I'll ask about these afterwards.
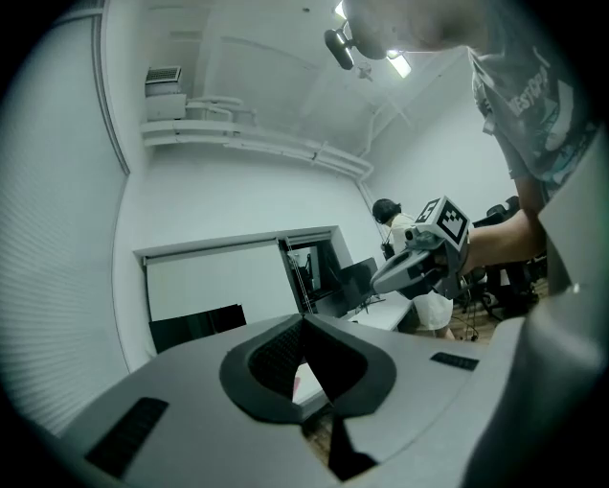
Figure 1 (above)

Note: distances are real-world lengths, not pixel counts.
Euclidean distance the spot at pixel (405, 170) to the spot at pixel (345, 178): 3.8 ft.
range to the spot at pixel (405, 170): 7.0 ft.
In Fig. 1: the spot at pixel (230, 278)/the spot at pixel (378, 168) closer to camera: The spot at pixel (230, 278).
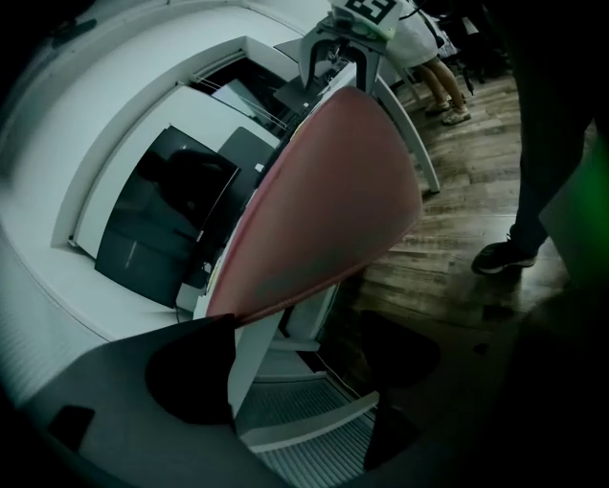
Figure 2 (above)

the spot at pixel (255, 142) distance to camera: 2.1 ft.
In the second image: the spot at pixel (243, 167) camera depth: 2.1 ft.
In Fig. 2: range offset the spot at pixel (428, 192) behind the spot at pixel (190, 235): 0.8 ft.
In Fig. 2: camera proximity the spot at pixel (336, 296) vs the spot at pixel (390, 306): The spot at pixel (390, 306).
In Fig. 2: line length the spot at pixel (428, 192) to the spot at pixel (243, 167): 3.5 ft.
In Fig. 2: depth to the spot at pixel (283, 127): 3.4 ft.
